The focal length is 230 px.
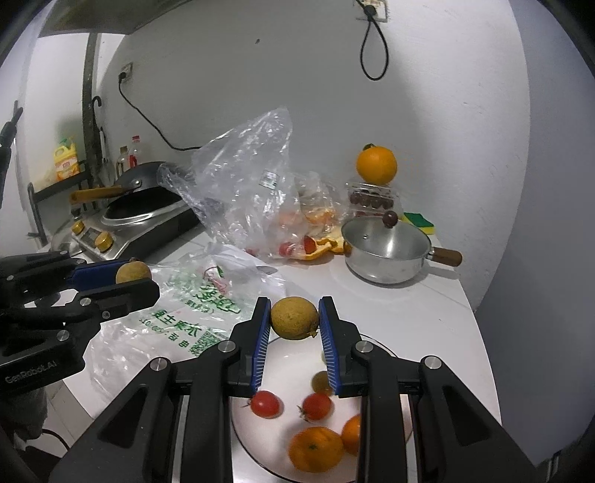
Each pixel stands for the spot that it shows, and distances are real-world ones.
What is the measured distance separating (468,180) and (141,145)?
3.678 ft

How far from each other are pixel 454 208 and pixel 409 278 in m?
0.376

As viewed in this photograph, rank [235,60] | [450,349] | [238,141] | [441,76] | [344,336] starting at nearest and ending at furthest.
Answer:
[344,336]
[450,349]
[238,141]
[441,76]
[235,60]

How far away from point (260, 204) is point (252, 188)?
0.104ft

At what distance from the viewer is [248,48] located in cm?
49.0

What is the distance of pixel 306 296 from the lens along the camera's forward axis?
0.321 metres

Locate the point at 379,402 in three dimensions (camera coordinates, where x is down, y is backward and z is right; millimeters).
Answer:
(44, -48, 23)

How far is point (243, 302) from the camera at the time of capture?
0.997 ft

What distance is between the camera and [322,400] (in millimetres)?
167

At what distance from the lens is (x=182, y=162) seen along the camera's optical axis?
723 mm

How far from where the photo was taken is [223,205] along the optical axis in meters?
0.405

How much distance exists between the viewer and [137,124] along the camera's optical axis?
2.276 ft

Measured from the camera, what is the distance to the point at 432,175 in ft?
1.721

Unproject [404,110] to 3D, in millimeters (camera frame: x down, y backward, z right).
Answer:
(-345, -473, 287)

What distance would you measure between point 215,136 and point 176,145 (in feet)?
0.580

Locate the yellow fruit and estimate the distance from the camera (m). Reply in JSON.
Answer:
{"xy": [294, 318], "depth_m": 0.104}

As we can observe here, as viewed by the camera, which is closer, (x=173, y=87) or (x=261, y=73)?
(x=261, y=73)

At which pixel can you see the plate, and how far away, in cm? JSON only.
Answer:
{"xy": [291, 378], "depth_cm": 21.1}

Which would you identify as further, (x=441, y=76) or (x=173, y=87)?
(x=173, y=87)
